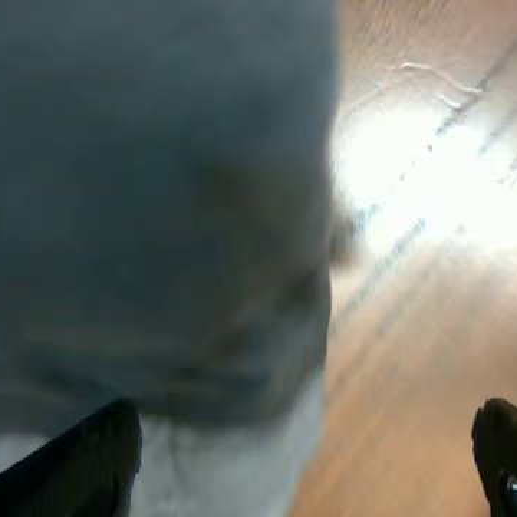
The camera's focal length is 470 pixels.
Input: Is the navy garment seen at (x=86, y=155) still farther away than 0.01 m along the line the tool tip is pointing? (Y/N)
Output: Y
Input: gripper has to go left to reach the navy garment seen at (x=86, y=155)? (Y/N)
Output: Y
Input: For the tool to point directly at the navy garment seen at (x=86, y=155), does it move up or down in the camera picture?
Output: Up
